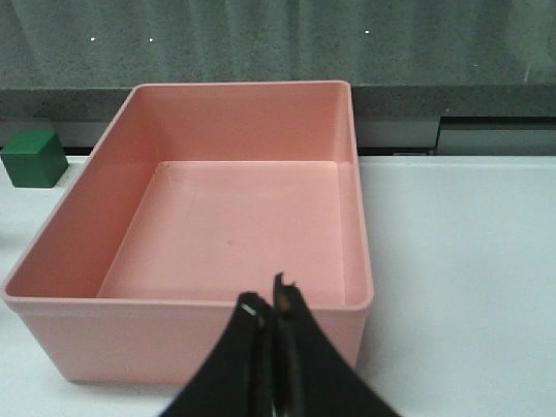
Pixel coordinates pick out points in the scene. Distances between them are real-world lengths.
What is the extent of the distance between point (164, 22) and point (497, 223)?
0.54m

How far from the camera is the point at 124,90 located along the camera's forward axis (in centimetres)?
57.8

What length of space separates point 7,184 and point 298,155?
1.144 feet

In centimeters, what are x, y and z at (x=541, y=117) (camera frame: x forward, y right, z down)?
(58.0, 29.3, -10.2)

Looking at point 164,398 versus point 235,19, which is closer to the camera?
point 164,398

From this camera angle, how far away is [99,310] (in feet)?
1.05

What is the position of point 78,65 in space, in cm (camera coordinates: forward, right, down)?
(63.5, -25.3, -18.1)

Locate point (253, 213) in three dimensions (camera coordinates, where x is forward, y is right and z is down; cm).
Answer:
(53.4, -2.6, 0.5)

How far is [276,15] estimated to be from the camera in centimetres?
75.3

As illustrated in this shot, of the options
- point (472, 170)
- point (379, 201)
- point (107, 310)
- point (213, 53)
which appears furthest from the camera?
point (213, 53)

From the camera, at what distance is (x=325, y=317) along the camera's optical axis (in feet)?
1.02

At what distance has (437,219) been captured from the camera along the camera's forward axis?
0.52m

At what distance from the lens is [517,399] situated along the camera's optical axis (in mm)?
369

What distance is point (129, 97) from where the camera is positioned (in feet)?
1.76

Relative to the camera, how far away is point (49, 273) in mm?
377

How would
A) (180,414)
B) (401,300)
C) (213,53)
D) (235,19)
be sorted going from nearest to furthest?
(180,414), (401,300), (213,53), (235,19)

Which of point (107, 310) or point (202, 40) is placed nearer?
point (107, 310)

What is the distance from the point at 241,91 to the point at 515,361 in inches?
14.24

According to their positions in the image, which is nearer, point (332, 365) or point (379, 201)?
point (332, 365)

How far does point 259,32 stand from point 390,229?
355 mm

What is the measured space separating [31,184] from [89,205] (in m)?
0.20

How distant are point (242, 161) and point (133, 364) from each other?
30.3 cm

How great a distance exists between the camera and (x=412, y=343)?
40.8cm
